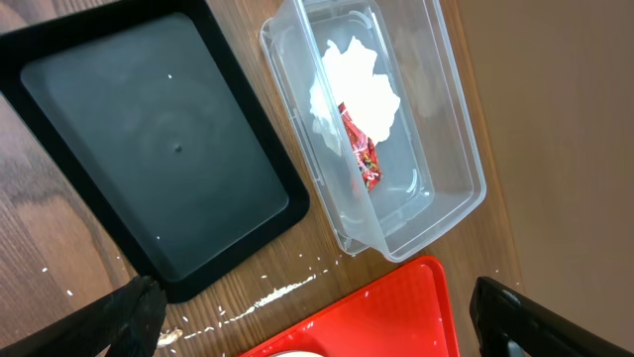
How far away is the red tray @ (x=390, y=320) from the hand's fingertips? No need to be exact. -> about 0.44m
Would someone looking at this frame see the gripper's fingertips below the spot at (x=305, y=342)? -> no
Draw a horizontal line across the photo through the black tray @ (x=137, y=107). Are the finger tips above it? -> no
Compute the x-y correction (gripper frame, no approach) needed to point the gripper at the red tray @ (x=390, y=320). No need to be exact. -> 0.11m right; 0.33m down
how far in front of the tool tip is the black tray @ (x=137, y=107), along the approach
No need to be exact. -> about 0.25m
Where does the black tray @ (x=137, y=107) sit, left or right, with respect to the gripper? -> left
